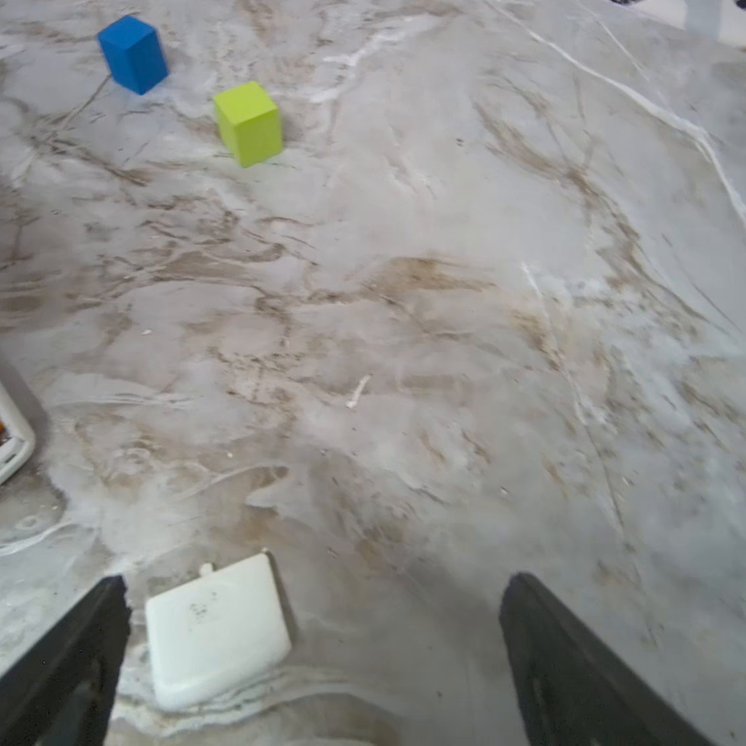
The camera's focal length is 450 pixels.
Q: The blue cube at 129,40 and the green cube at 249,121, which one is more close to the robot fingers?
a) the green cube b) the blue cube
A: a
